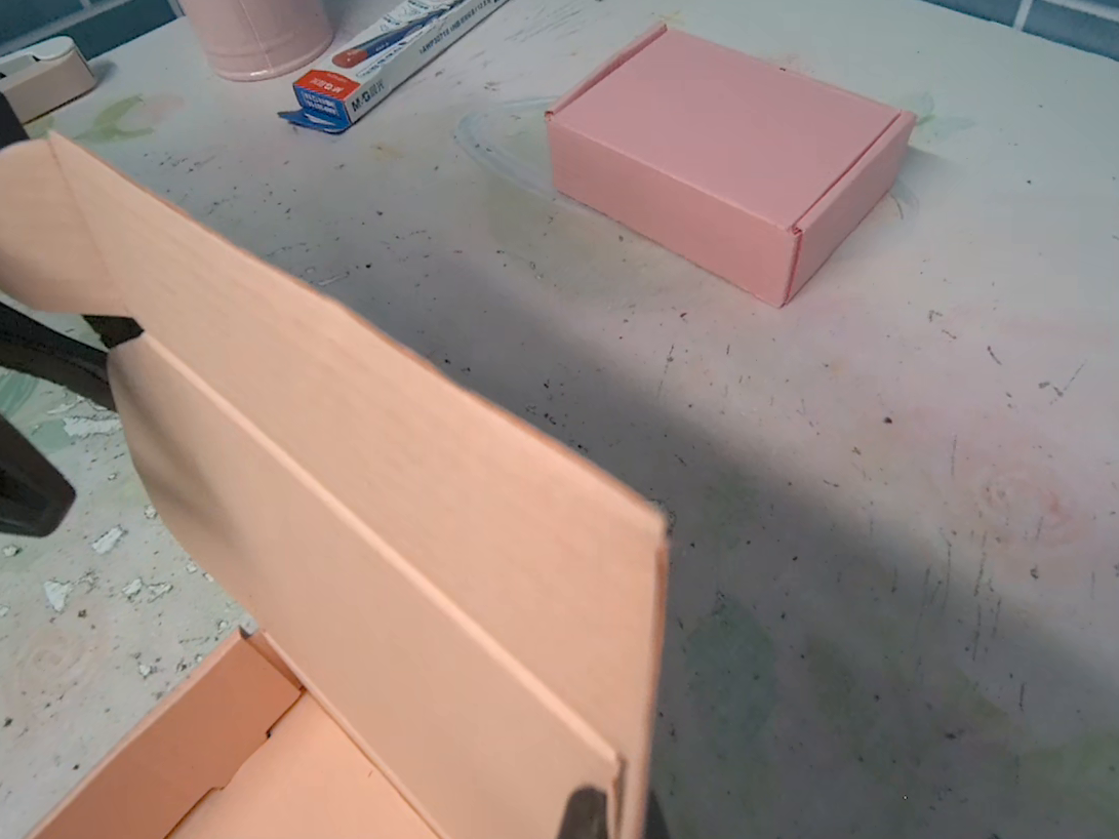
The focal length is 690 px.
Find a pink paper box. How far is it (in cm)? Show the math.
Pixel: (726, 154)
Edge pixels: (666, 246), (765, 62)
Size in pixels = √((765 − 666)² + (246 − 62)²) = 209 px
Actual size ≈ 10.9 cm
Distance from the camera = focal length × actual size ÷ size in pixels = 690 × 10.9 ÷ 209 = 36.0 cm
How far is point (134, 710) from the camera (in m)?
0.248
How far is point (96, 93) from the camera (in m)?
0.500
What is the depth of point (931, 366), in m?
0.304
